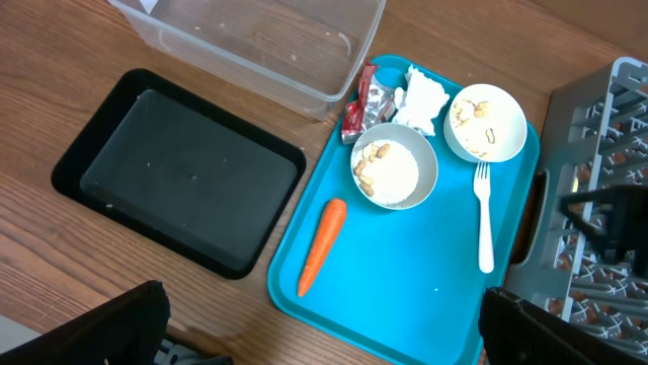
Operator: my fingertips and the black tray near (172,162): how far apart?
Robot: About 41.2 cm.
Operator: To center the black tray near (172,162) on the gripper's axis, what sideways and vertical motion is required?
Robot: 20.8 cm left, then 9.9 cm down.
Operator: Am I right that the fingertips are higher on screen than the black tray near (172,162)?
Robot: No.
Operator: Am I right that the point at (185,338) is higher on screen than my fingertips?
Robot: No.
